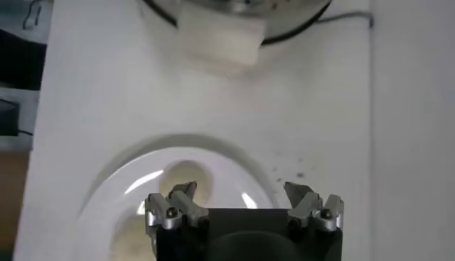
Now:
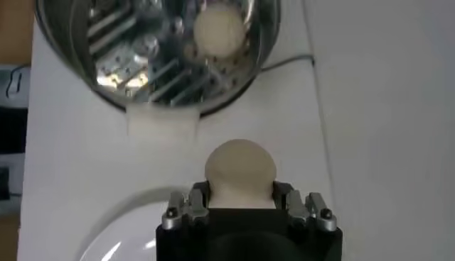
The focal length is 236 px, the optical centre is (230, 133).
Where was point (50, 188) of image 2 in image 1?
[67, 114]
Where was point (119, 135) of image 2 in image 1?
[149, 68]
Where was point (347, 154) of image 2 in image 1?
[401, 128]
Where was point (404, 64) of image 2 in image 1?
out of view
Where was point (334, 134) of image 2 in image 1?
[387, 105]
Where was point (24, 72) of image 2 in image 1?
[44, 6]
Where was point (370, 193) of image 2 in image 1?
[427, 172]
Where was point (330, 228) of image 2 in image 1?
on the gripper
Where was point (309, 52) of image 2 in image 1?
[369, 10]
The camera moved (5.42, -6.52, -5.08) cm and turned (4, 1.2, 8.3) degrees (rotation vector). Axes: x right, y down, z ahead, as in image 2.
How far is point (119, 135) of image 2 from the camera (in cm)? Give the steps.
In image 1: (149, 68)
Lens distortion: small
Corrected for the turn = (149, 68) rotated by (-4, -1.2, -8.3) degrees = (137, 97)
Parallax in y = 97 - 135 = -38 px
Pixels from centre = 97 - 133 = -36 px
Depth = (focal length × move down - pixels from centre × move ahead) / parallax = (236 × (-6.52) - (-36) × (-5.08)) / (-38) = (-1538.72 - 182.88) / (-38) = -1721.6 / (-38) = 45.3 cm
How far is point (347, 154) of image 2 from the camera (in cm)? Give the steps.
In image 1: (401, 128)
Lens distortion: small
Corrected for the turn = (401, 128) rotated by (-4, -1.2, -8.3) degrees = (392, 121)
Parallax in x = 392 - 347 = 45 px
Pixels from centre = 392 - 230 = 162 px
Depth = (focal length × move right - pixels from centre × move ahead) / parallax = (236 × 5.42 - 162 × (-5.08)) / 45 = (1279.12 - (-822.96)) / 45 = 2102.08 / 45 = 46.7 cm
